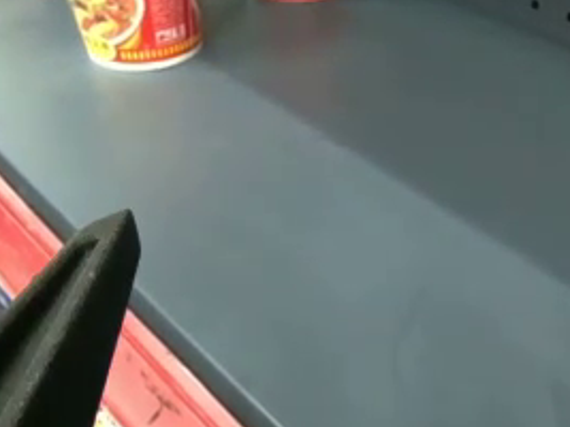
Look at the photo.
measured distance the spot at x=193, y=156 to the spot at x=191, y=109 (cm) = 4.3
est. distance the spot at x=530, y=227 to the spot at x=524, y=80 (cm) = 12.7
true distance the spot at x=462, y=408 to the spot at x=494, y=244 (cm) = 8.4
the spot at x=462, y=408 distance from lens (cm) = 22.7
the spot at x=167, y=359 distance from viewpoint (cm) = 25.7
